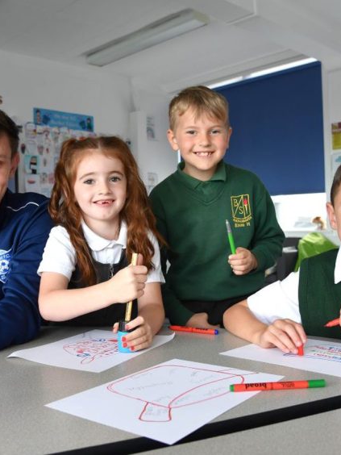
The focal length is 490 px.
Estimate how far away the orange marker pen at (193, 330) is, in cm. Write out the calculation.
Edge pixels: (169, 328), (218, 332)
True size across the line of sight ≈ 12.4 cm
Apparent size = √((218 − 169)² + (332 − 328)²) = 49 px
Depth = focal length × true size / apparent size = 490 × 12.4 / 49 = 124.0 cm
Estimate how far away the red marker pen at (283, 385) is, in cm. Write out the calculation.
Edge pixels: (230, 388), (325, 382)
True size across the line of sight ≈ 15.1 cm
Apparent size = √((325 − 230)² + (388 − 382)²) = 95 px
Depth = focal length × true size / apparent size = 490 × 15.1 / 95 = 77.9 cm
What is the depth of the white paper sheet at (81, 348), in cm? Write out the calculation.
Edge pixels: (8, 358), (174, 333)
True size across the line of sight ≈ 35.3 cm
Apparent size = √((174 − 8)² + (358 − 333)²) = 168 px
Depth = focal length × true size / apparent size = 490 × 35.3 / 168 = 103.0 cm
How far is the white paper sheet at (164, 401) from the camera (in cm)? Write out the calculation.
Edge pixels: (47, 406), (281, 377)
True size across the line of sight ≈ 35.3 cm
Apparent size = √((281 − 47)² + (406 − 377)²) = 236 px
Depth = focal length × true size / apparent size = 490 × 35.3 / 236 = 73.3 cm
